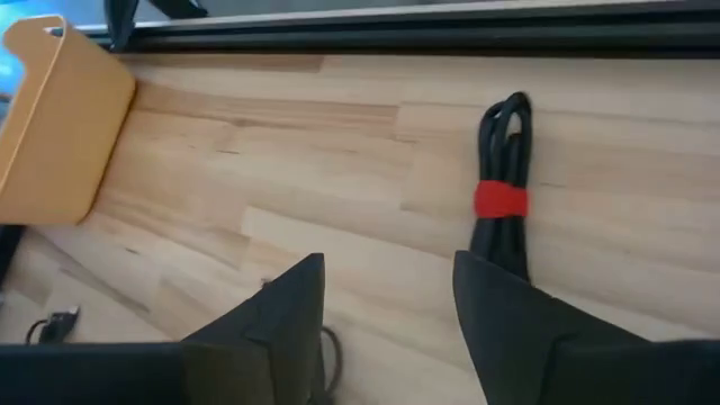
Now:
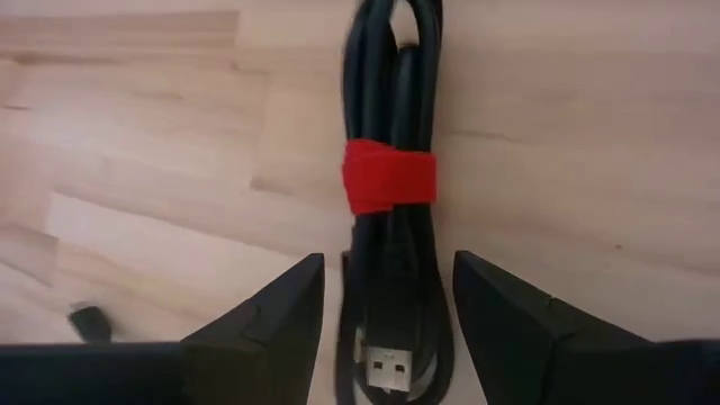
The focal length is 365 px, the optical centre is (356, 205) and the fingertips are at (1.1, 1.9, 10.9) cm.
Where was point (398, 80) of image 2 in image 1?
[511, 151]
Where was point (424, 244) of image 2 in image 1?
[520, 240]
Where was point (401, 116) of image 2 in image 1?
[510, 170]
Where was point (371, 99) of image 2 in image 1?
[494, 160]
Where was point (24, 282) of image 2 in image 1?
[219, 267]
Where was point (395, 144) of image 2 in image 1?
[509, 184]
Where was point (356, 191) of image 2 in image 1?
[485, 207]
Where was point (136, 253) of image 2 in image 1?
[310, 248]
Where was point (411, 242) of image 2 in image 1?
[514, 236]
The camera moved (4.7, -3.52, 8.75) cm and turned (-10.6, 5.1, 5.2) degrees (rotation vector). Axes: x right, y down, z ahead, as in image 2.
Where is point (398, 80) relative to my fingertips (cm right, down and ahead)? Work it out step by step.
Same point in image 1: (511, 151)
Lens distortion: small
Corrected for the turn = (511, 151) rotated by (10.6, -5.1, -5.2) degrees = (472, 69)
Parallax in x = 472 − 398 = 74 px
Pixels from centre = 472 − 356 = 116 px
Depth = (focal length × move right − pixels from centre × move ahead) ÷ parallax = (365 × 4.7 − 116 × 8.75) ÷ 74 = (1715.5 − 1015) ÷ 74 = 700.5 ÷ 74 = 9.5 cm
Right of the camera = (x − centre x) × depth ÷ focal length = (398 − 356) × 9.5 ÷ 365 = 1.1 cm
Down from the camera = (y − centre y) × depth ÷ focal length = (80 − 205) × 9.5 ÷ 365 = -3.3 cm
Offset = (right, down, depth) − fingertips = (1.1, -3.3, 9.5) − (1.1, 1.9, 10.9) = (0.0, -5.2, -1.4) cm
Between the fingers? no
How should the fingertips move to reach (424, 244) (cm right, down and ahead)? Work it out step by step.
Same point in image 1: (520, 240)
Lens distortion: small
Corrected for the turn = (520, 240) rotated by (10.6, -5.1, -5.2) degrees = (482, 159)
Parallax in y = 159 − 244 = -85 px
Pixels from centre = 159 − 205 = -46 px
Depth = (focal length × move down − pixels from centre × move ahead) ÷ parallax = (365 × (-3.52) − (-46) × 8.75) ÷ (-85) = (-1284.8 − (-402.5)) ÷ (-85) = -882.3 ÷ (-85) = 10.4 cm
Right of the camera = (x − centre x) × depth ÷ focal length = (424 − 356) × 10.4 ÷ 365 = 1.9 cm
Down from the camera = (y − centre y) × depth ÷ focal length = (244 − 205) × 10.4 ÷ 365 = 1.1 cm
Offset = (right, down, depth) − fingertips = (1.9, 1.1, 10.4) − (1.1, 1.9, 10.9) = (0.8, -0.8, -0.5) cm
Between the fingers? yes
